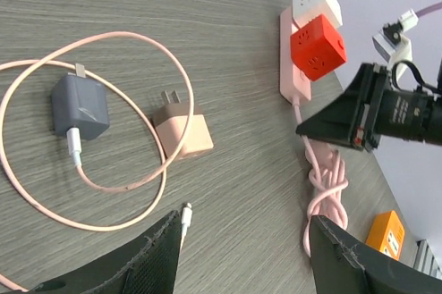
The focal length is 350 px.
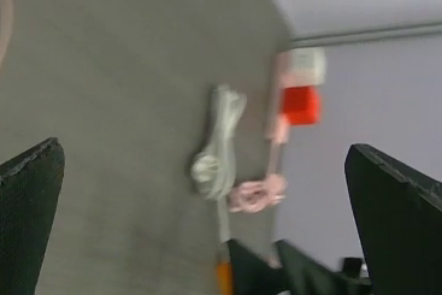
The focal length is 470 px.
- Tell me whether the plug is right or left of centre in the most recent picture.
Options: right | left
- right
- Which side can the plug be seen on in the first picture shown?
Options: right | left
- right
